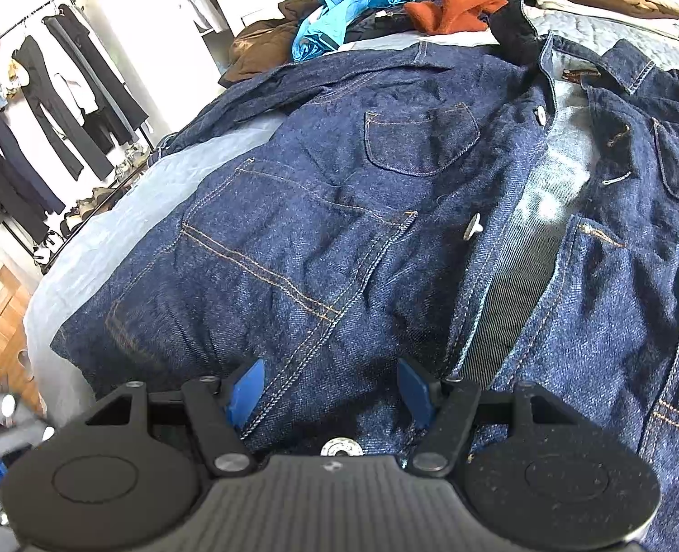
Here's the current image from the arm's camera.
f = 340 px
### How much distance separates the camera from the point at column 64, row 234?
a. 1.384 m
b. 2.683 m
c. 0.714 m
a. 1.384 m

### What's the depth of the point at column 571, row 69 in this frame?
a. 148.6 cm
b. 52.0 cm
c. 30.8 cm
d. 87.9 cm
c. 30.8 cm

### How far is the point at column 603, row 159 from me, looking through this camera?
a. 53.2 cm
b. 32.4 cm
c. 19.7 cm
c. 19.7 cm

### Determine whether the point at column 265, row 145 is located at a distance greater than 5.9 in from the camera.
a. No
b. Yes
b. Yes

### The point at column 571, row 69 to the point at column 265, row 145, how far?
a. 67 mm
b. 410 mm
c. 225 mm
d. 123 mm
b. 410 mm

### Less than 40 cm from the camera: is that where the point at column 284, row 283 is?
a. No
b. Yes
b. Yes

